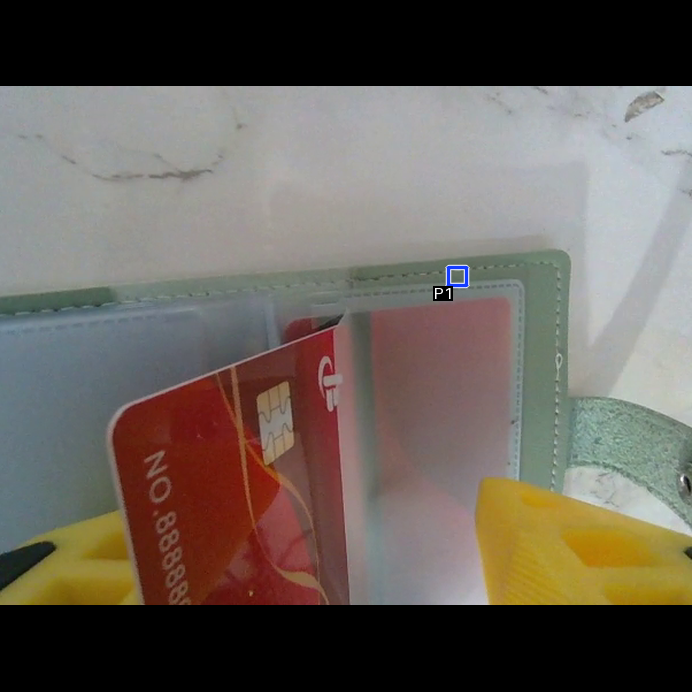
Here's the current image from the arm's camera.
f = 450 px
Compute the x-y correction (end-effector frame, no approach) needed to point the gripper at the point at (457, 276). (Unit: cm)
right: 2.0cm, up: 3.8cm
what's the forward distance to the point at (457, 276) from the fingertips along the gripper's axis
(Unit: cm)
3.3cm
